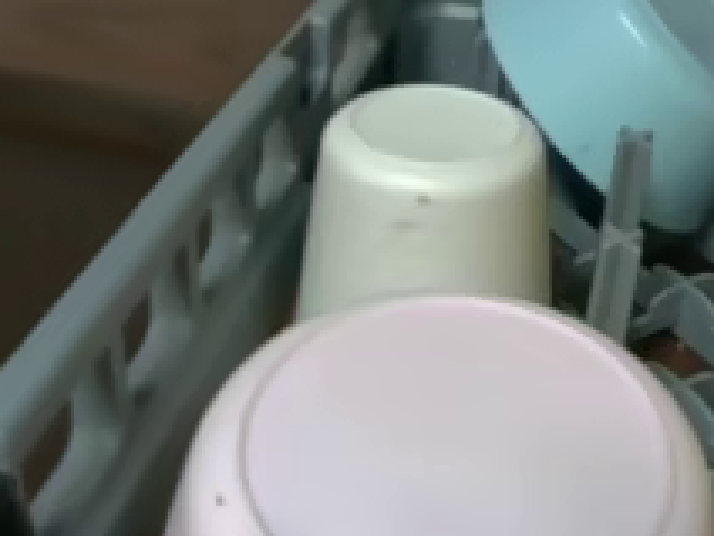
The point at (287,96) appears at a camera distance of 326 millimetres.
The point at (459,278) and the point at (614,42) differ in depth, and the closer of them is the point at (459,278).
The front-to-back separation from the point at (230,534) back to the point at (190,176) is 81 millimetres.
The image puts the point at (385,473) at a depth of 202 millimetres.
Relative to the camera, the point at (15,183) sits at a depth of 446 millimetres.
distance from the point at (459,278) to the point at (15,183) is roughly 237 millimetres
